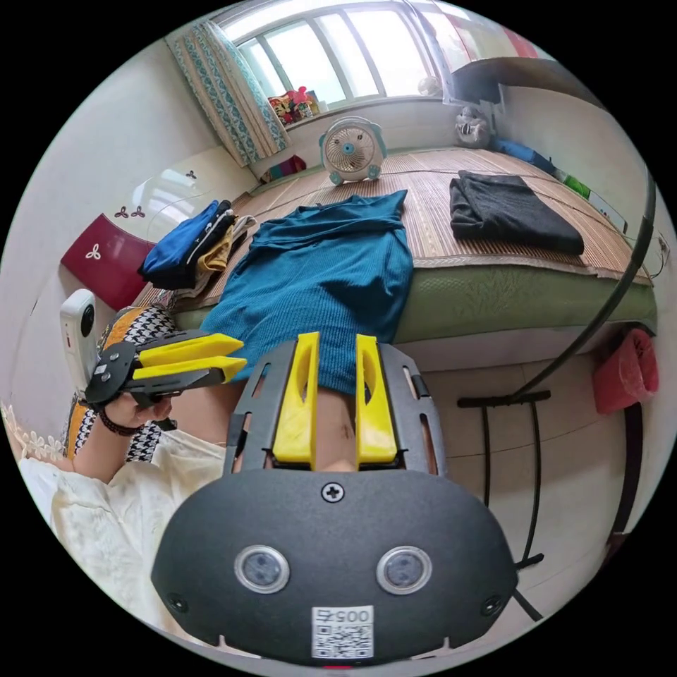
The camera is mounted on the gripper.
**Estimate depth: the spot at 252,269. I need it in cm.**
roughly 48.1 centimetres

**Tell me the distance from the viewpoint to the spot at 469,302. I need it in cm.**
roughly 29.5 centimetres

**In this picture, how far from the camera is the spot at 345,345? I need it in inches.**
roughly 9.5 inches

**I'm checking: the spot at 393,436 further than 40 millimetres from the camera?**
yes

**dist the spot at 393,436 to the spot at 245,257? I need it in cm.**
roughly 58.7 centimetres

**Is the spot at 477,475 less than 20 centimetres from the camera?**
no

